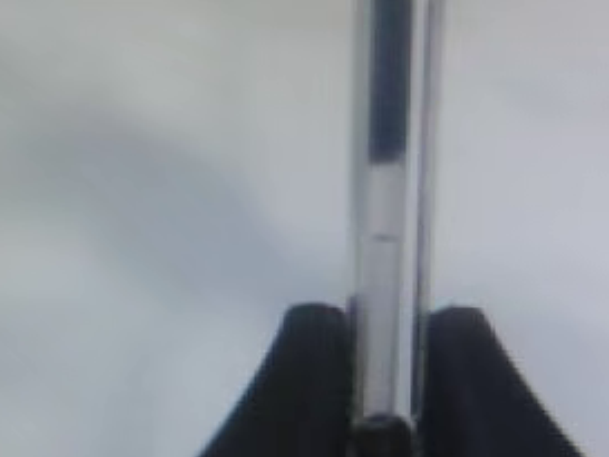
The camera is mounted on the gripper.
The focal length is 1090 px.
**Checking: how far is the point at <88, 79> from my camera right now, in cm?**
51.3 centimetres.

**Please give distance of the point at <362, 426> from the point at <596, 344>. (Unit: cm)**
42.7 centimetres.

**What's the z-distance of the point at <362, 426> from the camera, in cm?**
12.5 centimetres.

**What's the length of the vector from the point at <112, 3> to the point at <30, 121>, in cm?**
8.8 centimetres.

